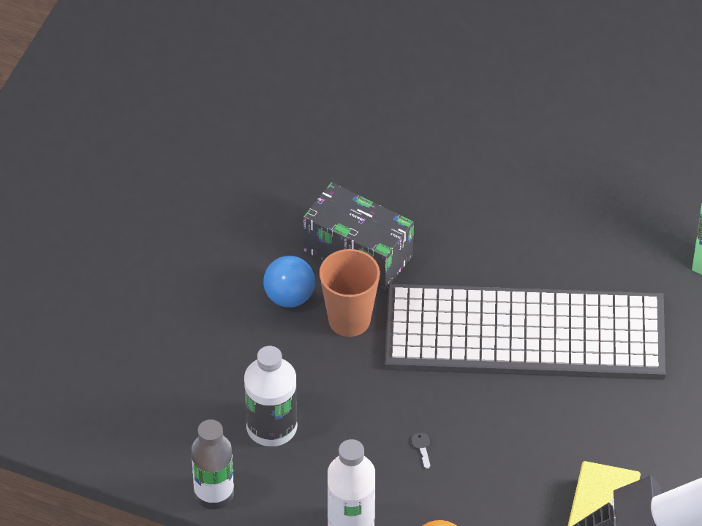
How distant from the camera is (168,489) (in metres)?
3.78

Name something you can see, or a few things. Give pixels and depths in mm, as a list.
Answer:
- bottle [270,398]: 3736 mm
- keyboard [525,331]: 3912 mm

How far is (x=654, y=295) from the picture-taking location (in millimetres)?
3948

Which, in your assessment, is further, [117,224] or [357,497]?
[117,224]

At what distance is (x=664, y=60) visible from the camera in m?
4.22

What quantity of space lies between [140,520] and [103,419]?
102.6cm

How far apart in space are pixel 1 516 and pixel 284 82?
40.85 inches

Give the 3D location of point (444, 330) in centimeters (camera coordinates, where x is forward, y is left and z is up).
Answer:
(390.8, -12.0, -8.7)

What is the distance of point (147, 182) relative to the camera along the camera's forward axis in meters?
4.08

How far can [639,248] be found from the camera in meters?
4.01

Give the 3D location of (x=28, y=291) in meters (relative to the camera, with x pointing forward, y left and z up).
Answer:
(3.967, 0.420, -0.038)

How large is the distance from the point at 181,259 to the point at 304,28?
441mm

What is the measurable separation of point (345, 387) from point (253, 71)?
55.2 cm

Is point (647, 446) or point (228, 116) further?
point (228, 116)

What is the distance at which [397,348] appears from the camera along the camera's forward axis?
3.89m

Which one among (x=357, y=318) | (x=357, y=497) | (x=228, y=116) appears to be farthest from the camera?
(x=228, y=116)

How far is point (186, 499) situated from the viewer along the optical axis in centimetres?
376.8

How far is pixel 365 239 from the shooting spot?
392.9cm
